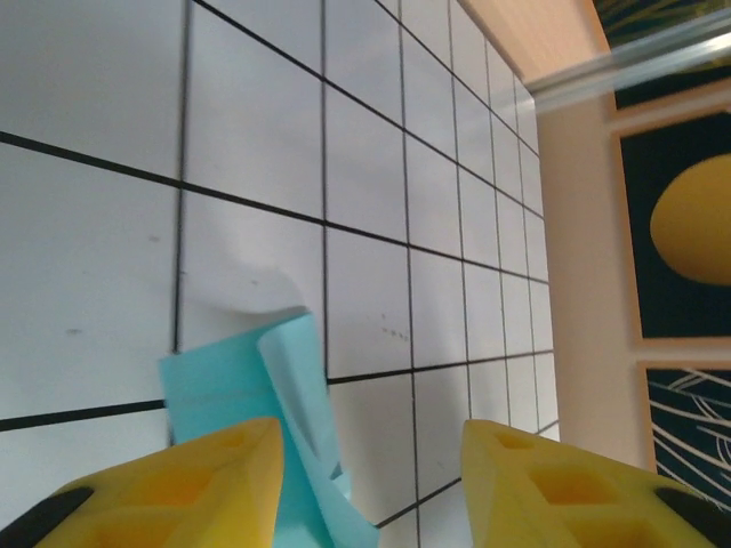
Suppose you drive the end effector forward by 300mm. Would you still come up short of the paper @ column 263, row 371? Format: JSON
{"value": false}
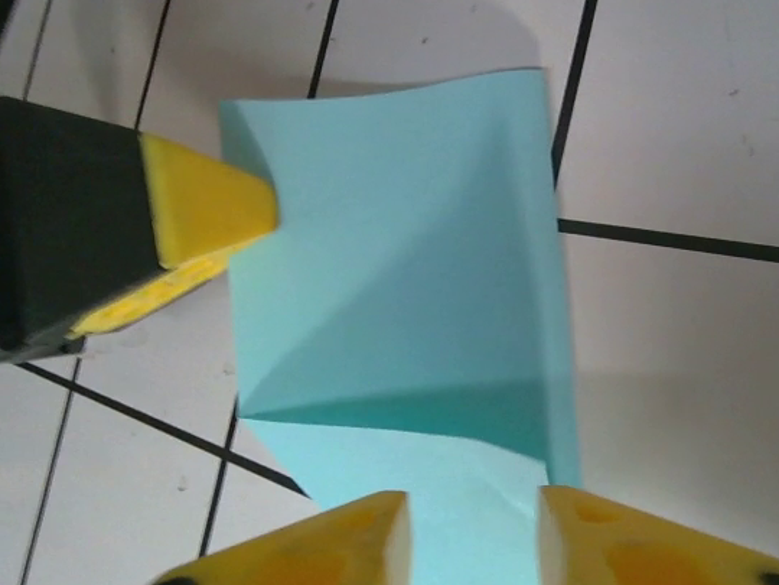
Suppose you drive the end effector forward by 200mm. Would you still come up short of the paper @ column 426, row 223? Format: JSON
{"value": false}
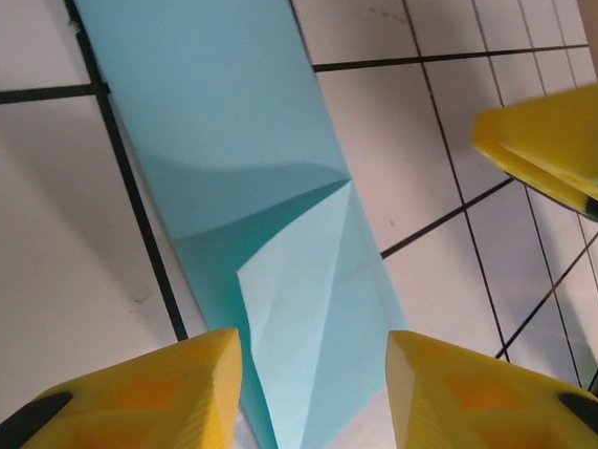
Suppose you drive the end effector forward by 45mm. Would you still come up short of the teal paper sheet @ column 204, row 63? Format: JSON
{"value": true}
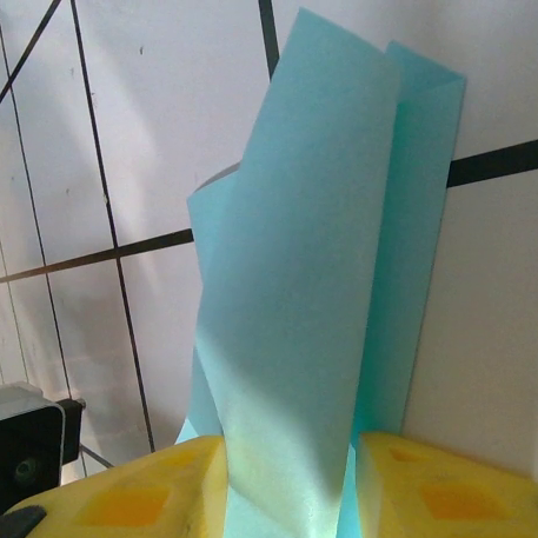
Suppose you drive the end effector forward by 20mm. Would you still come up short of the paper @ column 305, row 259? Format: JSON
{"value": false}
